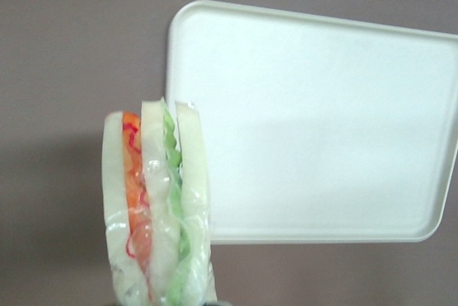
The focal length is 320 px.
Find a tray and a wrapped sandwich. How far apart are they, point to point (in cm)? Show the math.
Tray: at (316, 124), depth ≈ 39.2 cm
Wrapped sandwich: at (159, 232), depth ≈ 12.8 cm
Offset across the image ≈ 16.7 cm
Depth offset = 39.2 - 12.8 = 26.4 cm
Straight-line distance = sqrt(offset across the image^2 + depth offset^2) = sqrt(16.7^2 + 26.4^2) = 31.2 cm
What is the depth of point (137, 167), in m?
0.140
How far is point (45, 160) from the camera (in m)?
0.344
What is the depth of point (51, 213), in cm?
35.5
